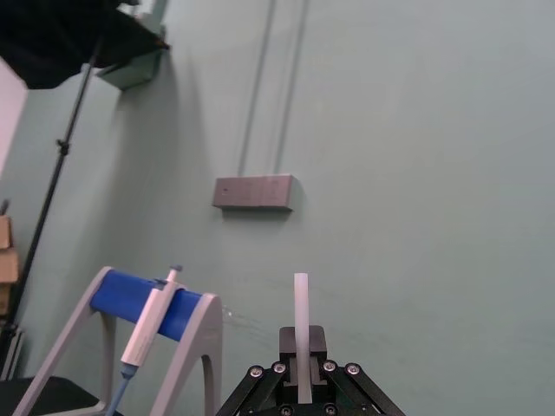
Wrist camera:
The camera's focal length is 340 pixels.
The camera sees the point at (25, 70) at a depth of 44.6 inches.
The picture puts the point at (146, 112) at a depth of 55.9 inches.
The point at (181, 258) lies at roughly 42.6 inches from the camera.
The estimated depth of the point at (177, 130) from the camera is 49.8 inches.
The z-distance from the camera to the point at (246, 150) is 40.9 inches.
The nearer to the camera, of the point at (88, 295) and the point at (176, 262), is the point at (88, 295).
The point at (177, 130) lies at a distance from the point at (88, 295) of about 31.5 inches.
